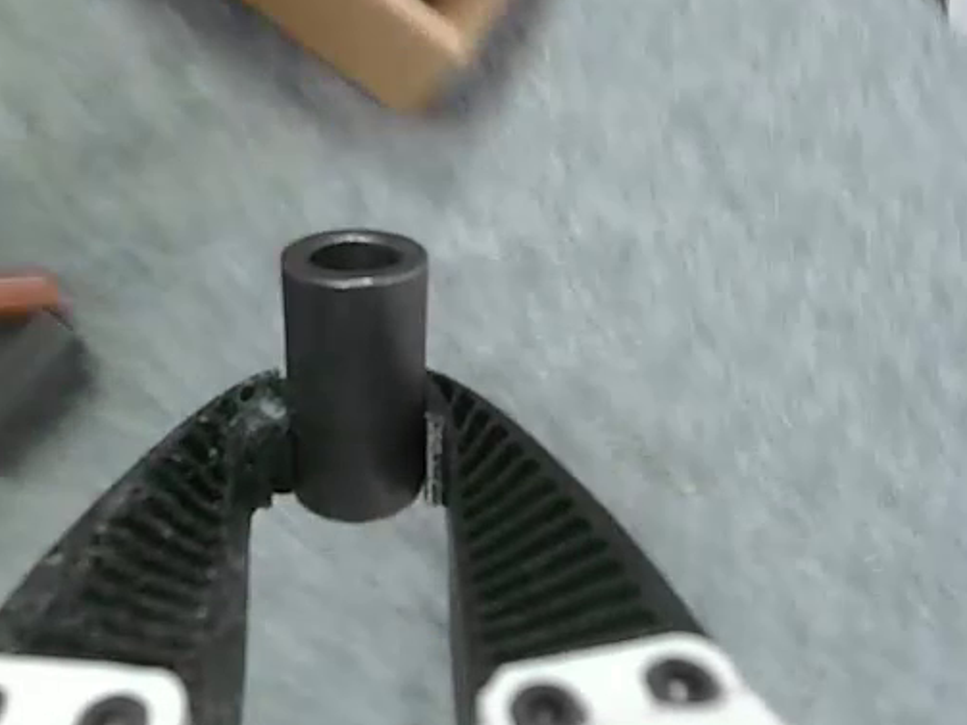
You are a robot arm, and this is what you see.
[request] Depth reading at the black sleeve at [354, 339] (m)? A rough figure will do.
[reply] 0.11m
[request] Planning a pinch grasp on the black sleeve at [354, 339]: how wide is it (m)? A rough figure will do.
[reply] 0.02m
[request] Sanity check: how long is the black sleeve at [354, 339] really (m)? A rough figure will do.
[reply] 0.04m
